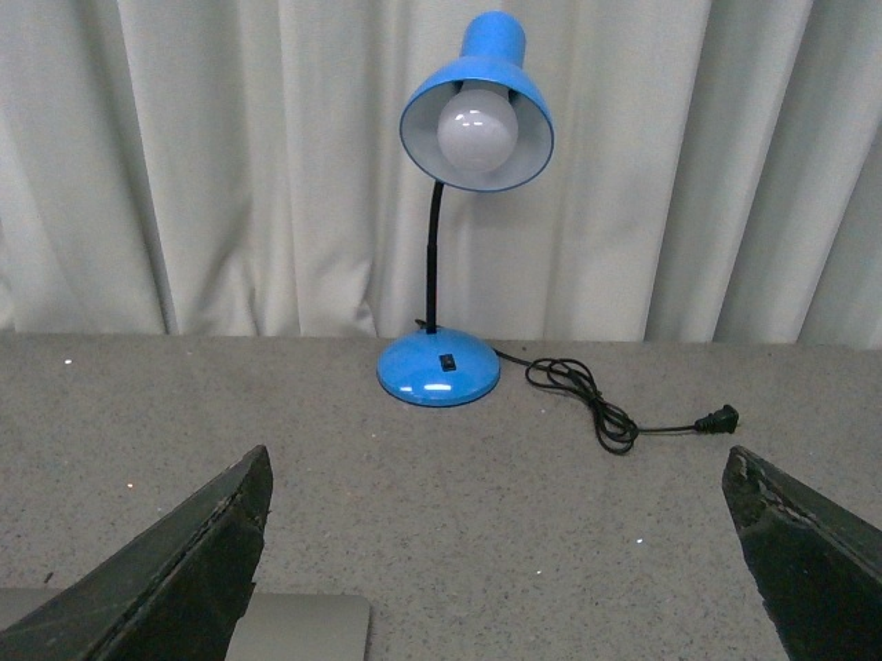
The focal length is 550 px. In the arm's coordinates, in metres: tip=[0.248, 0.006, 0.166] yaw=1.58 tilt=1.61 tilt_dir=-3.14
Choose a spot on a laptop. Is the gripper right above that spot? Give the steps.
Laptop: at (312, 628)
Spot straight below the gripper: below the picture
Gap right in the picture ≈ -0.097 m
Gap up in the picture ≈ 0.145 m
Picture right, in the arm's axes = (cos(yaw), sin(yaw)) = (cos(1.58), sin(1.58)) = (-0.009, 1.000)
Picture up, in the arm's axes = (-sin(yaw), cos(yaw)) = (-1.000, -0.009)
Move = gap right · picture right + gap up · picture up = -0.097 · (-0.009, 1.000) + 0.145 · (-1.000, -0.009) = (-0.144, -0.098) m
Goal = tip + move = (0.248, 0.006) + (-0.144, -0.098) = (0.104, -0.092) m
Distance to move = √((-0.144)² + (-0.098)²) = 0.174 m
Lined up (within 0.02 m)? 0.174 ≥ 0.02, so no
